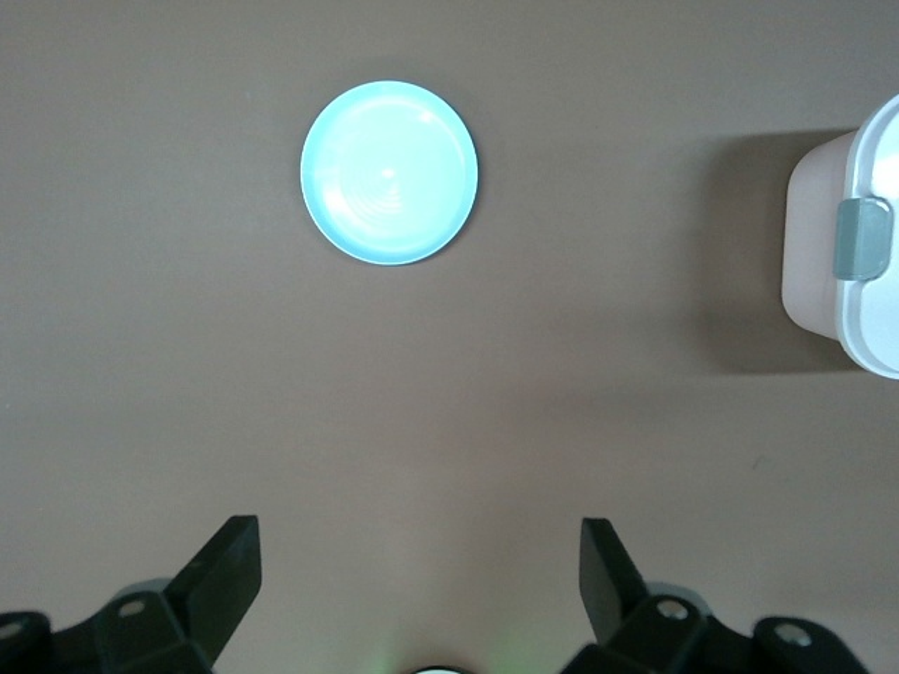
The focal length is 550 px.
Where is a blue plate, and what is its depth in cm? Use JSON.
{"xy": [388, 162], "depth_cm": 57.3}
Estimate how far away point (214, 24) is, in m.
0.558
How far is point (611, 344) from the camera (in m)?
0.608
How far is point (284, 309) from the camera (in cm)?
60.8
